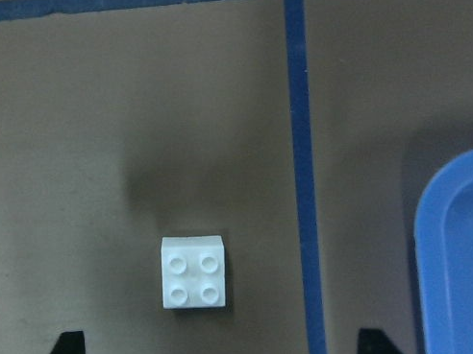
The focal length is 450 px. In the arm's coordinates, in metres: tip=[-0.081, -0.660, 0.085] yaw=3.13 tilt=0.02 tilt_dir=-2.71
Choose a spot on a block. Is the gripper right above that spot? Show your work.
Block: pixel (194, 271)
Where the gripper would land: (211, 274)
Gap right in the picture ≈ -0.008 m
Gap up in the picture ≈ 0.002 m
Picture right, in the arm's axes = (cos(yaw), sin(yaw)) = (cos(3.13), sin(3.13)) = (-1.000, 0.012)
Picture up, in the arm's axes = (-sin(yaw), cos(yaw)) = (-0.012, -1.000)
Move = gap right × picture right + gap up × picture up = -0.008 × (-1.000, 0.012) + 0.002 × (-0.012, -1.000) = (0.008, -0.002) m
Target = tip + move = (-0.081, -0.660) + (0.008, -0.002) = (-0.073, -0.662) m
Distance to move = √(0.008² + (-0.002)²) = 0.008 m
Lined up (within 0.02 m)? 0.008 < 0.02, so yes
